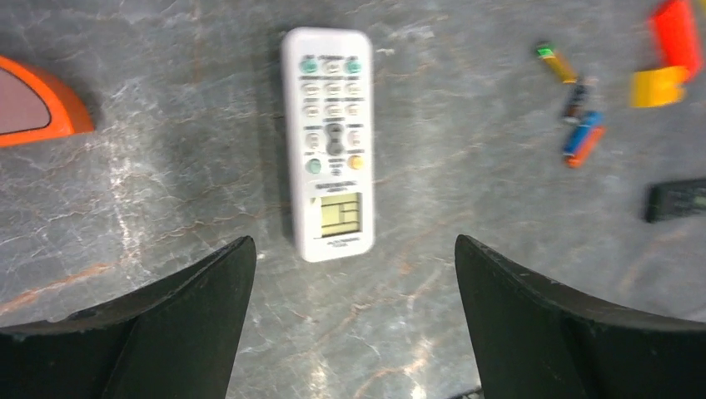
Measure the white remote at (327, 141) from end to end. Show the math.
Actual span ≈ 13.0 cm
Opposite edges: (326, 28), (329, 258)
Span in the image = √((329 - 326)² + (258 - 28)²) = 230 px
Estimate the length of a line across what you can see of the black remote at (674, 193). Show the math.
Actual span ≈ 4.0 cm
Opposite edges: (673, 181), (677, 217)
Span in the image = √((677 - 673)² + (217 - 181)²) = 36 px
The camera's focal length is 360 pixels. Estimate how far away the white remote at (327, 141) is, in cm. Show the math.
Distance = focal length × actual span / span in the image = 360 × 13.0 / 230 = 20.3 cm
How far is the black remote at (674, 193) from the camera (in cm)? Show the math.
Distance = focal length × actual span / span in the image = 360 × 4.0 / 36 = 40.0 cm
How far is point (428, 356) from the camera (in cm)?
29.9
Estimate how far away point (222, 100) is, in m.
0.196
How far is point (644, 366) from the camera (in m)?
0.052
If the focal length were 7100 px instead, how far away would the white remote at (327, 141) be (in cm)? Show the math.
Distance = focal length × actual span / span in the image = 7100 × 13.0 / 230 = 401.3 cm
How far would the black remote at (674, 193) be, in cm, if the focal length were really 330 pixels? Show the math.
Distance = focal length × actual span / span in the image = 330 × 4.0 / 36 = 36.7 cm
